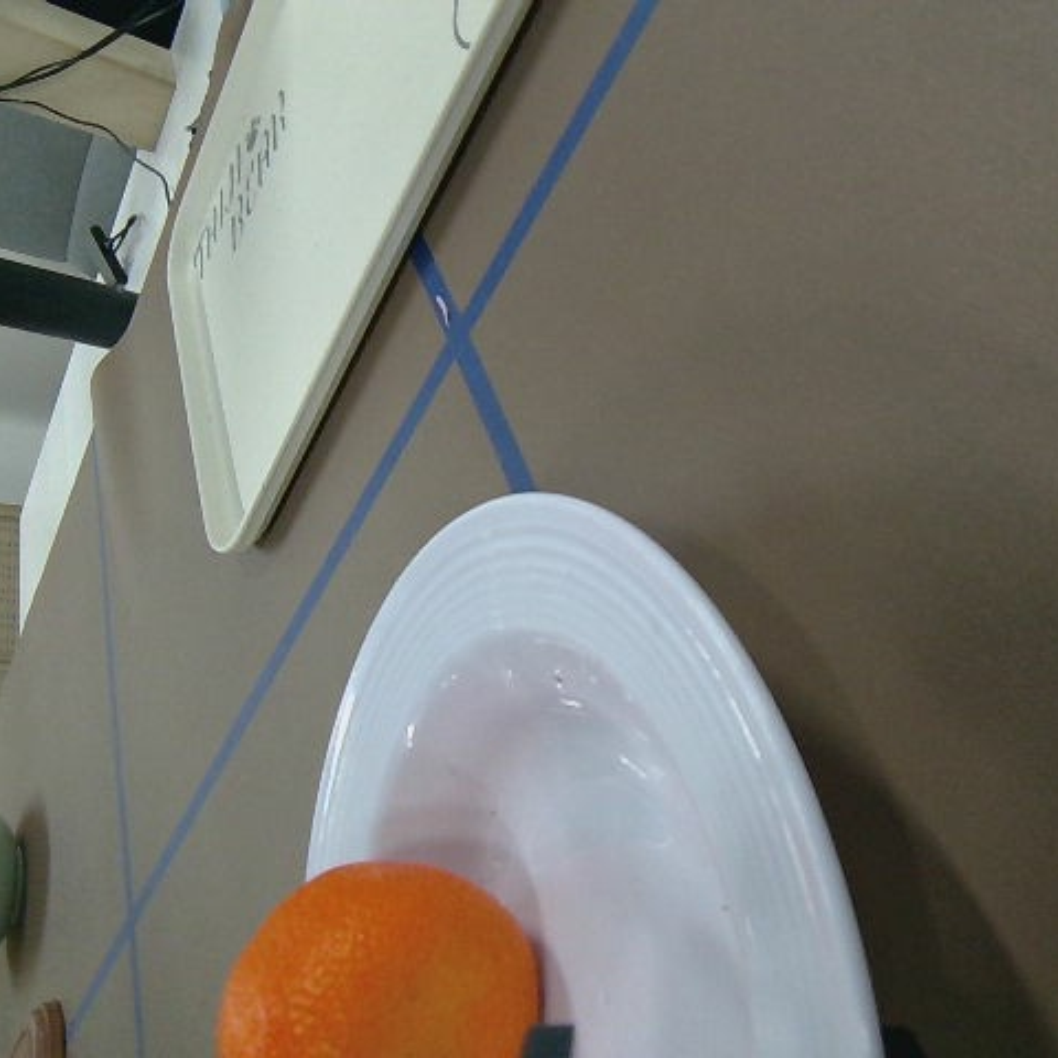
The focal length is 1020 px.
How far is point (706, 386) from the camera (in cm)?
24.1
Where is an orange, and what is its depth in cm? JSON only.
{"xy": [391, 959], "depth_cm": 20.7}
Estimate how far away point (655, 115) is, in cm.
27.0
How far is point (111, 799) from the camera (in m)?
0.604
